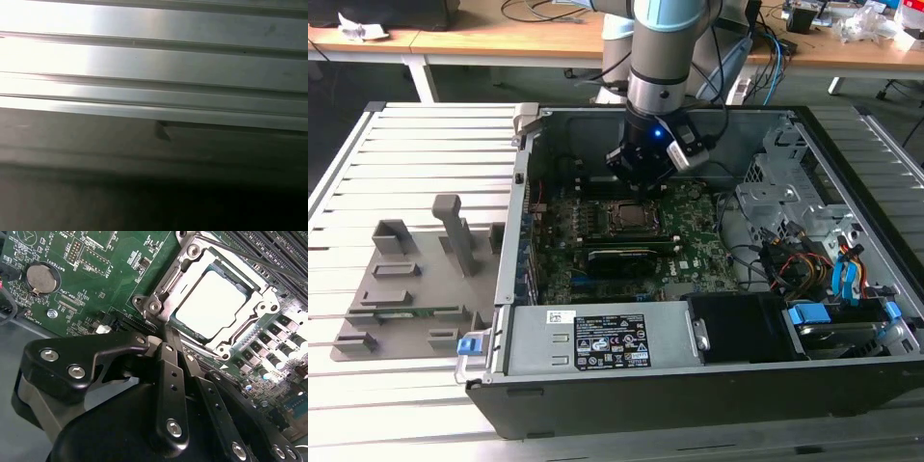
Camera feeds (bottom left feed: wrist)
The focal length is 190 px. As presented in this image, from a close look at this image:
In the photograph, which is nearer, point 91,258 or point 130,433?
point 130,433

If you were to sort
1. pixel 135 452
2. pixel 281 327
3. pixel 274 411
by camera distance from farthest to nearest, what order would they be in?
pixel 274 411 → pixel 281 327 → pixel 135 452

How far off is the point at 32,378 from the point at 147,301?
99 millimetres

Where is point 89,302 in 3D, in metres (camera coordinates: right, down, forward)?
(-0.050, -0.034, 0.150)

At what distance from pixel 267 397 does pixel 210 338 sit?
112 mm

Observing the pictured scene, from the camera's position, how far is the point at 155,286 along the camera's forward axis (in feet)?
0.475

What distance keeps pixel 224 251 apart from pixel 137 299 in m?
0.072

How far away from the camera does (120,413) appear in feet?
0.224

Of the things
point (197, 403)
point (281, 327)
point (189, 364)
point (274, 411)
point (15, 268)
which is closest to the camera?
point (197, 403)

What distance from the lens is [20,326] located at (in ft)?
0.493

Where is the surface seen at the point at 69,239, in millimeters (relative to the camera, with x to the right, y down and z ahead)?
(-57, -72, 128)

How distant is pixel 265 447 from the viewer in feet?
0.256

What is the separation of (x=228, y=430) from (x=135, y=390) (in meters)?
0.040

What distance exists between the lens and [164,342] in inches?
4.79

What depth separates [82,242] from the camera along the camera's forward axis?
12.9cm

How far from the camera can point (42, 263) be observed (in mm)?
131

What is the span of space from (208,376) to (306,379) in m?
0.147

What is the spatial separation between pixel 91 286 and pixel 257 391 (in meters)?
0.193

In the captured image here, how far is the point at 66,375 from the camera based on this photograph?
67 millimetres

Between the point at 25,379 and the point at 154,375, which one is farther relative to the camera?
the point at 154,375

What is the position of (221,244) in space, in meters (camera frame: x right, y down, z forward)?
(0.047, -0.069, 0.129)

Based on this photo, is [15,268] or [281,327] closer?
[15,268]

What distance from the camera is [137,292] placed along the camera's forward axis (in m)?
0.147
